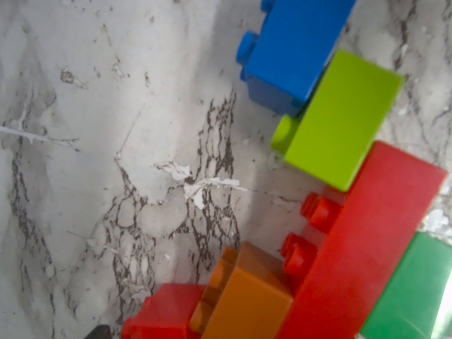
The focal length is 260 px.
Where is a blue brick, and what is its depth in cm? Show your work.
Location: (278, 62)
Edges: (264, 22), (331, 53)
Size in pixels = sqrt((331 - 264)**2 + (53 - 22)**2) = 74 px
True size ~ 2.0 cm
Depth = focal length * true size / size in pixels = 260 * 2.0 / 74 = 7.0 cm
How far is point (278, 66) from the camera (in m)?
0.074
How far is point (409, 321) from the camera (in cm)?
7.4
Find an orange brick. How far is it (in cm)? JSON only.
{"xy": [247, 299], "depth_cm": 7.8}
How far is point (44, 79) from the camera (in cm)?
12.2
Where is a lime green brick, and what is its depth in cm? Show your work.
Location: (325, 142)
Edges: (310, 102), (375, 136)
Size in pixels = sqrt((375 - 310)**2 + (136 - 102)**2) = 73 px
True size ~ 1.9 cm
Depth = focal length * true size / size in pixels = 260 * 1.9 / 73 = 6.8 cm
